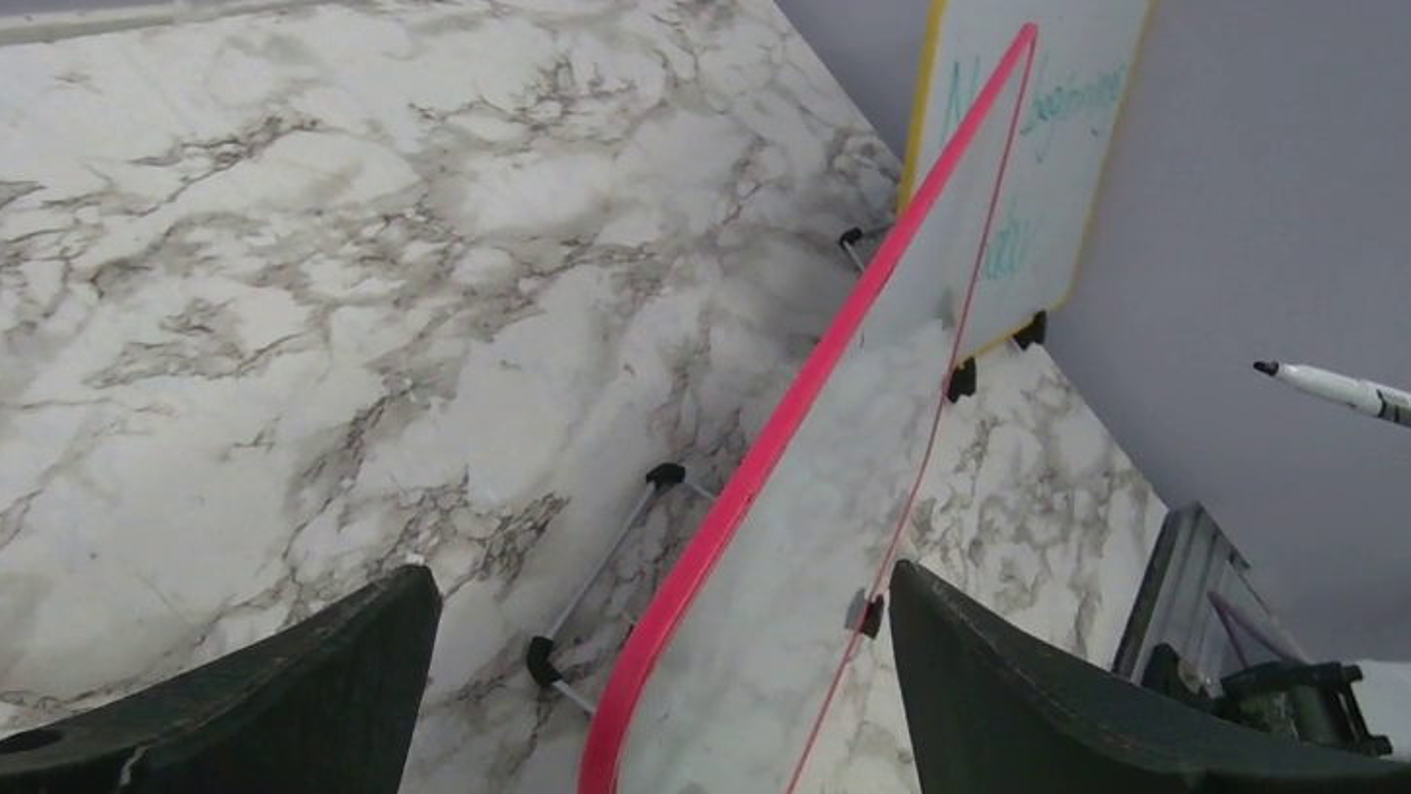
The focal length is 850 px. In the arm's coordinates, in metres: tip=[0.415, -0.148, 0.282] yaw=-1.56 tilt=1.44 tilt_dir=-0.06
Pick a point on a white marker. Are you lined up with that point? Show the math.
White marker: at (1376, 399)
Going straight down, the gripper lands at: (660, 583)
Gap right in the image ≈ 0.222 m
Gap up in the image ≈ 0.093 m
Image right, in the arm's axes = (cos(yaw), sin(yaw)) = (cos(-1.56), sin(-1.56)) = (0.011, -1.000)
Image up, in the arm's axes = (-sin(yaw), cos(yaw)) = (1.000, 0.011)
Move = gap right × image right + gap up × image up = 0.222 × (0.011, -1.000) + 0.093 × (1.000, 0.011) = (0.095, -0.221) m
Goal = tip + move = (0.415, -0.148) + (0.095, -0.221) = (0.510, -0.369) m
Distance to move = √(0.095² + (-0.221)²) = 0.241 m
Lined up (within 0.02 m)? 0.241 ≥ 0.02, so no
